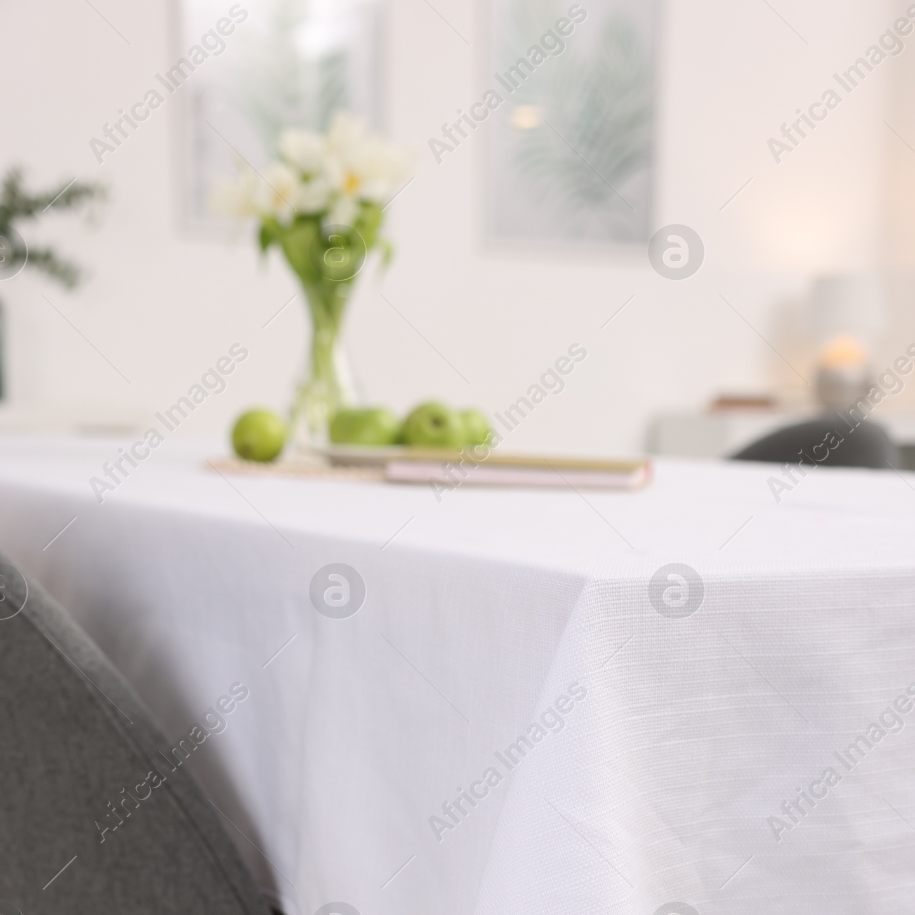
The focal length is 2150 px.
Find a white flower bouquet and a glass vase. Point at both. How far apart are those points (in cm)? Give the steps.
White flower bouquet: at (323, 236), depth ≈ 281.9 cm
Glass vase: at (322, 372), depth ≈ 292.9 cm
Gap across the image ≈ 15.8 cm
Depth gap = 292.9 − 281.9 = 11.0 cm
Straight-line distance = √(gap across the image² + depth gap²) = √(15.8² + 11.0²) = 19.3 cm
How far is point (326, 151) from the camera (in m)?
2.781
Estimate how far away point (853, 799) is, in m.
1.773
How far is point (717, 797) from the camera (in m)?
1.739
